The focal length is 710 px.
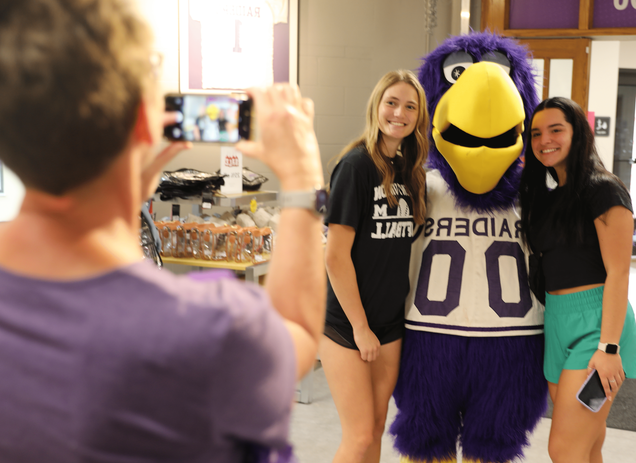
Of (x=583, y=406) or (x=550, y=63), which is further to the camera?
(x=550, y=63)

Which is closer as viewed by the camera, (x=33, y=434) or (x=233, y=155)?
(x=33, y=434)

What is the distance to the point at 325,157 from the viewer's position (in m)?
5.09

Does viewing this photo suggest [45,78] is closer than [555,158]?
Yes

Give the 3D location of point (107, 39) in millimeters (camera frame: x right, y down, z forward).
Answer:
(-164, -149, 568)

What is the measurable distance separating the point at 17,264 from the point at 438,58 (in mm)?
1851

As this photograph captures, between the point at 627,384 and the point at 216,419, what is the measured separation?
370cm

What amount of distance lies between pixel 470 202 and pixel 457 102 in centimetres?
30

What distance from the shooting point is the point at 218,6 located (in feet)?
15.6

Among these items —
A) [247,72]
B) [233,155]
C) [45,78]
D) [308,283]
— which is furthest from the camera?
[247,72]

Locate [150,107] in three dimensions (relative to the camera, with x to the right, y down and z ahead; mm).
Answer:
(-143, -105, 616)

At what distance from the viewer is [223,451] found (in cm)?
63

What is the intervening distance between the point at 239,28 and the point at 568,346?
11.5 feet

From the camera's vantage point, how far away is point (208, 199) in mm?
3931

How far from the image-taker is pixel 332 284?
6.76ft

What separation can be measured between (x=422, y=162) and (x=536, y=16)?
10.8 feet

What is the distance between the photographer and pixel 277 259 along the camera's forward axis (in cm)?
75

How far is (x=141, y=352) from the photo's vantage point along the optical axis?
1.80ft

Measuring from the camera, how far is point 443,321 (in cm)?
212

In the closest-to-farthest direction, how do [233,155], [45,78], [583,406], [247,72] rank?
[45,78], [583,406], [233,155], [247,72]

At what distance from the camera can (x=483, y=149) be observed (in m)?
2.02

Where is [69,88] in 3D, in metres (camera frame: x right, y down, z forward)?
(-0.19, -0.11, 0.55)

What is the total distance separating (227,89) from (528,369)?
340 centimetres
